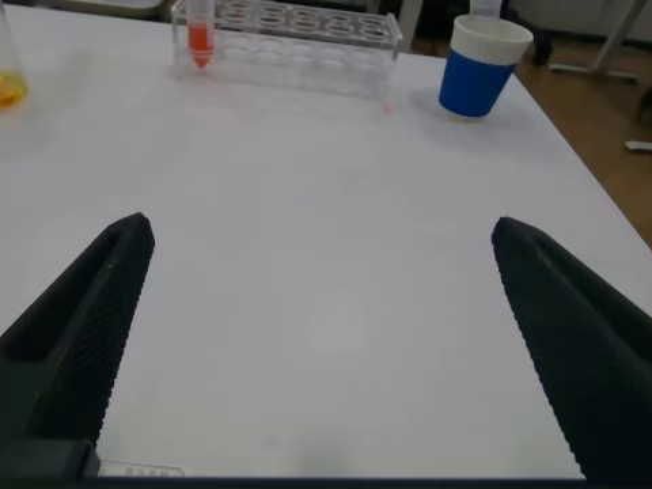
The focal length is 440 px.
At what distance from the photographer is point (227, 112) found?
451mm

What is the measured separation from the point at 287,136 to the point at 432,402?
284 mm

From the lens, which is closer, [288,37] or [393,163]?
[393,163]

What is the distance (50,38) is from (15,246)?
1.240 ft

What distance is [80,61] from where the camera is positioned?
488 millimetres

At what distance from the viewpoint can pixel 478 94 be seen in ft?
1.57

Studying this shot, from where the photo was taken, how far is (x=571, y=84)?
8.867ft

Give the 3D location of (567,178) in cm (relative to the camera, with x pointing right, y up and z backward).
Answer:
(23.2, 6.4, -44.5)

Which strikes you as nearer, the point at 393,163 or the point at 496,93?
the point at 393,163

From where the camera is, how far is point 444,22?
2947 mm

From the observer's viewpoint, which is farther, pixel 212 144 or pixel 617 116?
pixel 617 116

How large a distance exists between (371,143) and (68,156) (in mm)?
279

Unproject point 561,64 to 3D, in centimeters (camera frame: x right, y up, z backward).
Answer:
(150.4, 115.4, -294.9)

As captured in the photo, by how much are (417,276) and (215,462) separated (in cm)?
18.2

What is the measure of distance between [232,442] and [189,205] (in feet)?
0.61

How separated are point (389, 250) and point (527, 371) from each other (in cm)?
12.0

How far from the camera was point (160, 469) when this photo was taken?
7.90 inches

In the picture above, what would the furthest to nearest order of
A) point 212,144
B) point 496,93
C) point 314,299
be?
point 496,93
point 212,144
point 314,299

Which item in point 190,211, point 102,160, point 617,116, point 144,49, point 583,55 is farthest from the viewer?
point 583,55

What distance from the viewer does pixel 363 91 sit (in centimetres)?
52.1

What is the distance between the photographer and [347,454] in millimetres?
222

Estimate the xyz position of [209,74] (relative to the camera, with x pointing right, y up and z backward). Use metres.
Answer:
(-0.137, 0.200, -0.509)

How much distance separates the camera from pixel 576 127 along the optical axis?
228.6cm
